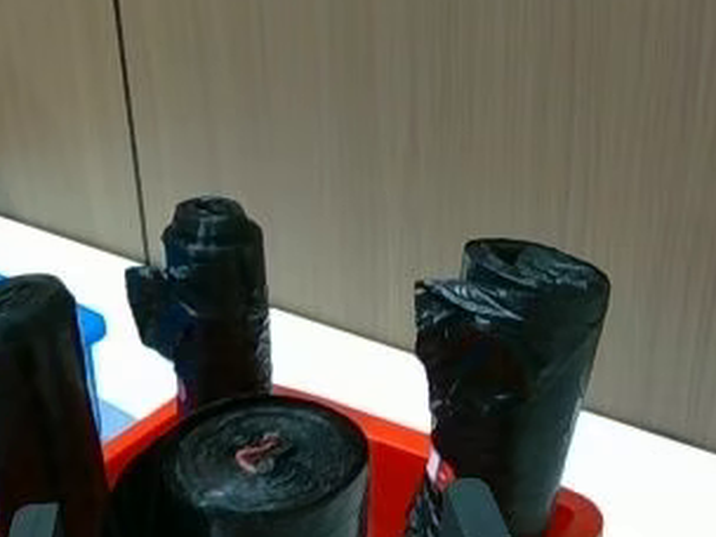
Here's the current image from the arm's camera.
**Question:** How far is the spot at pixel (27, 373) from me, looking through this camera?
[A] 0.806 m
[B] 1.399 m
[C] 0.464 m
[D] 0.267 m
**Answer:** D

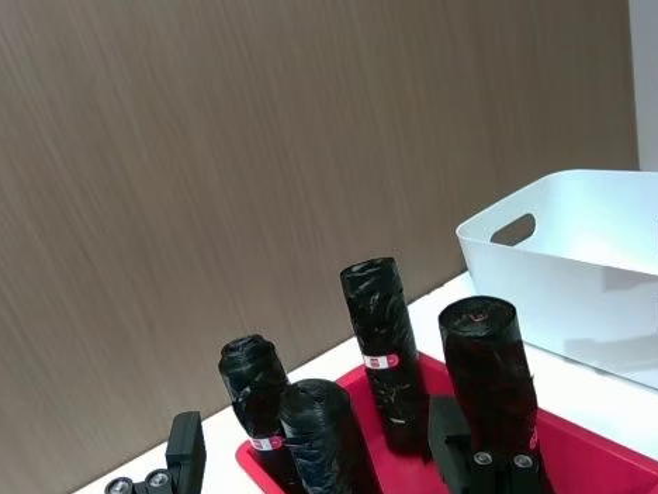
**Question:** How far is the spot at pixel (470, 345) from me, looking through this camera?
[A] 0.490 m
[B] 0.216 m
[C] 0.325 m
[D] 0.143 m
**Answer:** C

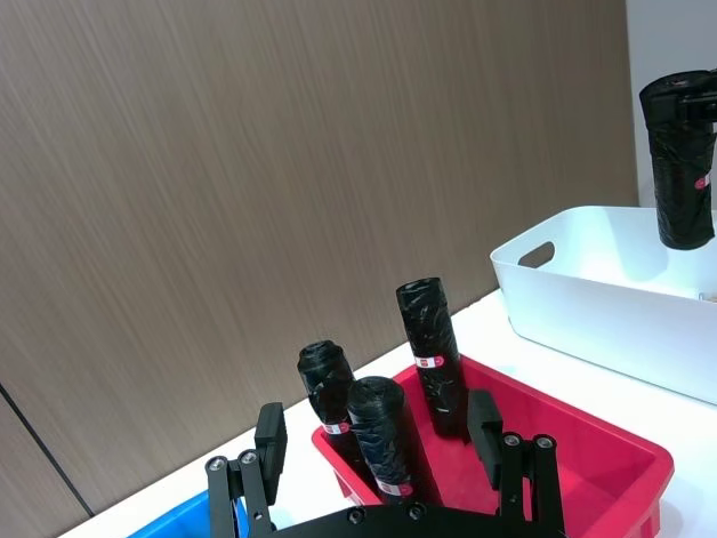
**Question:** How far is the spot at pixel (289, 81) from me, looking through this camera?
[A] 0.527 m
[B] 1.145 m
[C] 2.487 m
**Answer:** A

